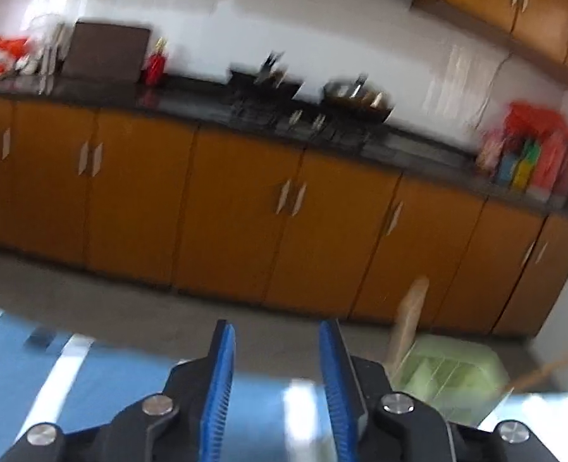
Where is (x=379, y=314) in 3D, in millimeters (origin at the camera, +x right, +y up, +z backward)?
(424, -371, -1666)

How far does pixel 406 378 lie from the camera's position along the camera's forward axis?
0.335m

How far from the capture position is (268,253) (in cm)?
150.7

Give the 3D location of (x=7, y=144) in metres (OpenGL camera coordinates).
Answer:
(-1.109, 0.353, -1.246)

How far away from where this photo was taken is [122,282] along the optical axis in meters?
1.570

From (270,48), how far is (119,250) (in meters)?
1.152

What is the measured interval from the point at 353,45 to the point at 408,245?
100.4cm

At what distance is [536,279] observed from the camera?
1638 millimetres

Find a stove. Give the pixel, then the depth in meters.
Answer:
[311, 109], 1.638 meters

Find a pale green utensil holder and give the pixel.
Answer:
(456,381)

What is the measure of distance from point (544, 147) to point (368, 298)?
47.41 inches

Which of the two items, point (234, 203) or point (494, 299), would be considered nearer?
point (234, 203)

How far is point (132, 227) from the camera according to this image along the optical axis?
4.684 ft

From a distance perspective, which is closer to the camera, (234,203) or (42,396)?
(42,396)

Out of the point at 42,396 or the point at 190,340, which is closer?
the point at 42,396

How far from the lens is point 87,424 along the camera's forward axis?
0.307 meters

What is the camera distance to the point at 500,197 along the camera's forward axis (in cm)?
146.1

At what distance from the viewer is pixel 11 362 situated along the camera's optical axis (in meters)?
0.334

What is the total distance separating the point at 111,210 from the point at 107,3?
3.613ft
